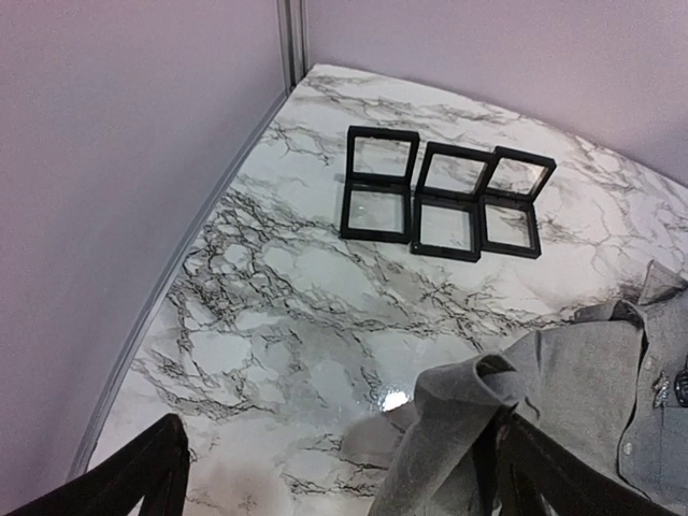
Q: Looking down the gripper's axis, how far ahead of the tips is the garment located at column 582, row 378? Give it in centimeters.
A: 13.1 cm.
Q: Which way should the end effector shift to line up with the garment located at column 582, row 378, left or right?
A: Right.
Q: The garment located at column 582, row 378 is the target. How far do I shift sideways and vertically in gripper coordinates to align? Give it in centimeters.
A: Right 21.2 cm, down 12.5 cm.
